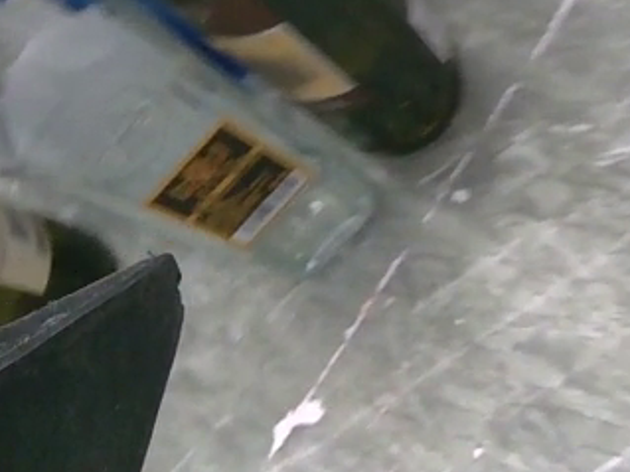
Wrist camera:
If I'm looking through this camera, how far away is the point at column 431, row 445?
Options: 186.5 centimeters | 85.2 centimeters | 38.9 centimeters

38.9 centimeters

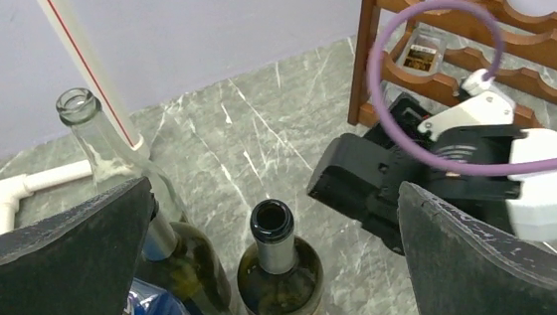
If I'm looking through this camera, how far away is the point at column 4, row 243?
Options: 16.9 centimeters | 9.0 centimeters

9.0 centimeters

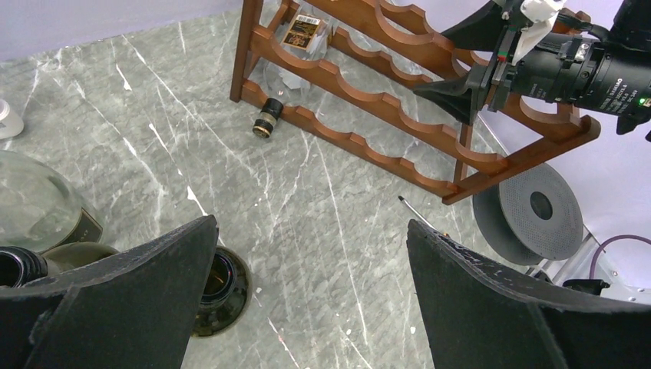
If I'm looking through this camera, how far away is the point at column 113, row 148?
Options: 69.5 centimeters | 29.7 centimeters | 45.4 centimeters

45.4 centimeters

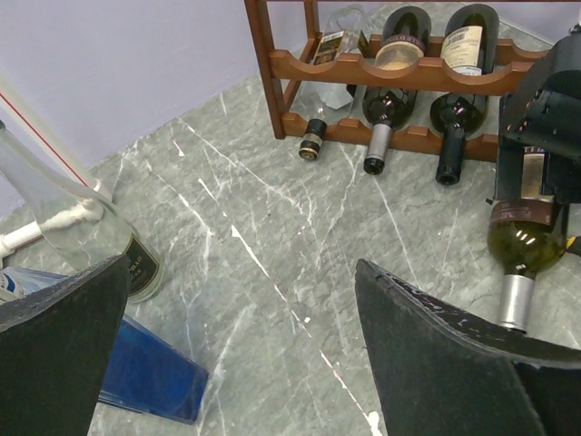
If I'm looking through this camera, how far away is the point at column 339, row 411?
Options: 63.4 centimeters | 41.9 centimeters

41.9 centimeters

